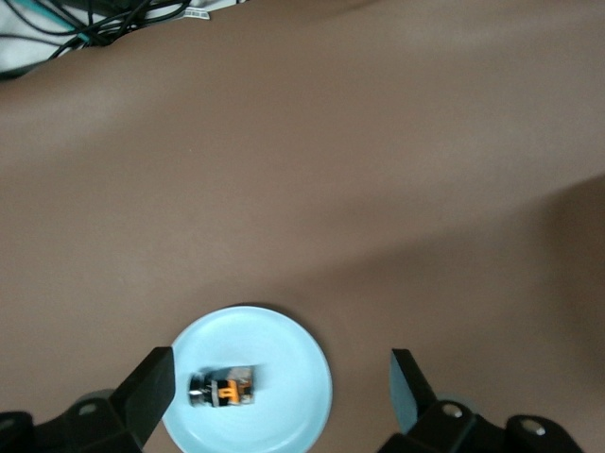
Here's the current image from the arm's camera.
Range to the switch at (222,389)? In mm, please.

approx. 377 millimeters

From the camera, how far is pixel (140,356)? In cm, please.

approx. 40.8 centimeters

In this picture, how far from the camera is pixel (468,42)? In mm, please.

approx. 422 millimeters

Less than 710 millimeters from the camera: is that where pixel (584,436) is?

yes

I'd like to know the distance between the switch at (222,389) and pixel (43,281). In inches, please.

approx. 9.3 inches

